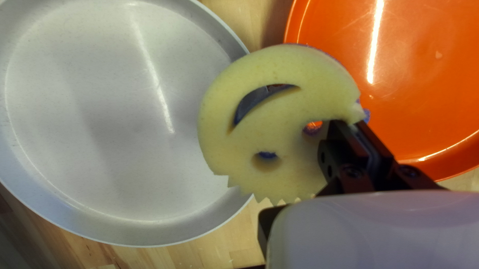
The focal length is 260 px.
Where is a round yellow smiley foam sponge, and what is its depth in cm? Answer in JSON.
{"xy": [279, 124], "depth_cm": 15.0}
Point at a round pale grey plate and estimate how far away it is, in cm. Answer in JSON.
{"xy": [110, 124], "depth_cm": 24.0}
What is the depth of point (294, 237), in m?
0.068
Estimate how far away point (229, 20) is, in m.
0.208
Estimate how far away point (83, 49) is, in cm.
21.1
